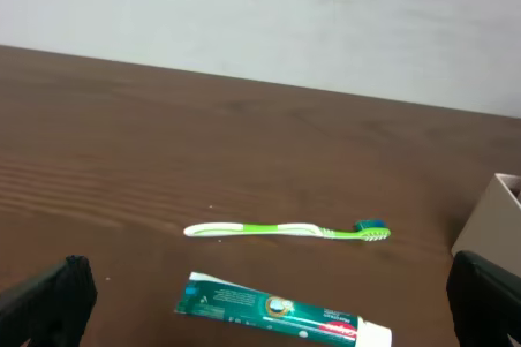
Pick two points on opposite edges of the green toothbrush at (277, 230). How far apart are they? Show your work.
Real span ≈ 18.8 cm
Endpoints: (185, 230), (389, 230)
Apparent span = 389 - 185 = 204 px
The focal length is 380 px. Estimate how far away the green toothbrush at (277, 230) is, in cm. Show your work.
Depth = focal length · real span / apparent span = 380 · 18.8 / 204 = 35.0 cm
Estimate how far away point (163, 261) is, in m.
0.29
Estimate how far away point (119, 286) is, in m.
0.27
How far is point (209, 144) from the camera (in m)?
0.44
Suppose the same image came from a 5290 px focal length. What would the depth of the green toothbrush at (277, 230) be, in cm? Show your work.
Depth = focal length · real span / apparent span = 5290 · 18.8 / 204 = 487.5 cm
